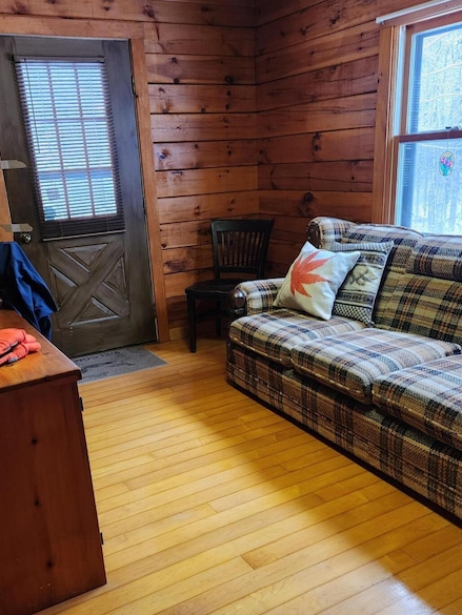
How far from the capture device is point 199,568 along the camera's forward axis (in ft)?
6.33

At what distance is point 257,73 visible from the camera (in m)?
4.53

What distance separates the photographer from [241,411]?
10.5 ft

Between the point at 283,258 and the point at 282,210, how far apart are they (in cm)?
37

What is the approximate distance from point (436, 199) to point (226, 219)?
5.65ft

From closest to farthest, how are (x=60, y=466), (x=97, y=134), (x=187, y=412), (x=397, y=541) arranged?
1. (x=60, y=466)
2. (x=397, y=541)
3. (x=187, y=412)
4. (x=97, y=134)

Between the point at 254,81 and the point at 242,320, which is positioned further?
the point at 254,81

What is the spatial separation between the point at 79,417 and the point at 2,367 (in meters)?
0.28

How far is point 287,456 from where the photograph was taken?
2672 mm

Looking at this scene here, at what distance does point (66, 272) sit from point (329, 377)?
2231 mm

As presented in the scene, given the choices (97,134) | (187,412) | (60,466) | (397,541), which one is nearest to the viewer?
(60,466)

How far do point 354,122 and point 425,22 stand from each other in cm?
66

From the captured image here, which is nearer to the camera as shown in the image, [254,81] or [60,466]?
[60,466]

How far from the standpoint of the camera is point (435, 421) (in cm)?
209

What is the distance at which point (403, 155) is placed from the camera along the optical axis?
136 inches

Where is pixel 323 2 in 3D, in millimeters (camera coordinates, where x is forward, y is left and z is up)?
(3788, -591, 1953)

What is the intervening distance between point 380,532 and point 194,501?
76 cm

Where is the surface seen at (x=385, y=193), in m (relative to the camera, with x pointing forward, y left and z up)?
(3.54, -0.95, 0.69)

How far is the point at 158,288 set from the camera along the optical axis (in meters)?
4.38

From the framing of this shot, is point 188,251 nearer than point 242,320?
No

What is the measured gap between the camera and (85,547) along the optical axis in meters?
1.78

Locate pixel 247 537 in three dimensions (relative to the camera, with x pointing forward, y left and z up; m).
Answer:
(2.09, -0.06, -0.88)

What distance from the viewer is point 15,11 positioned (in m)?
3.59
